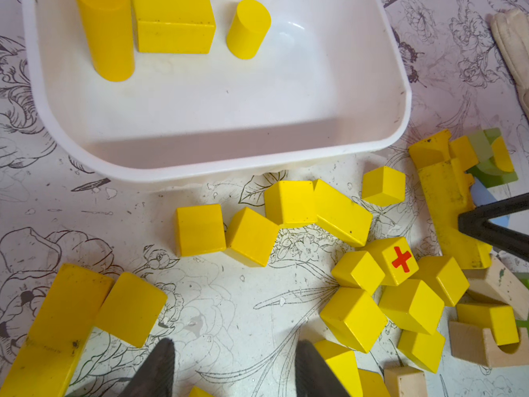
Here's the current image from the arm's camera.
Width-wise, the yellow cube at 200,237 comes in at 30 mm.
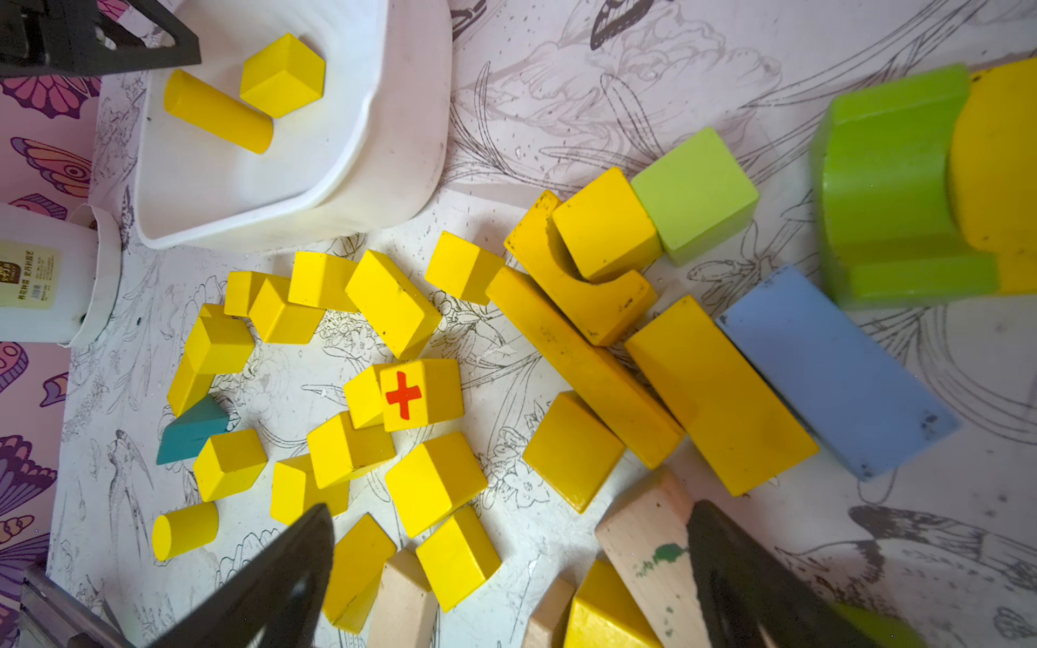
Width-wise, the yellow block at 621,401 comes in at 17 mm.
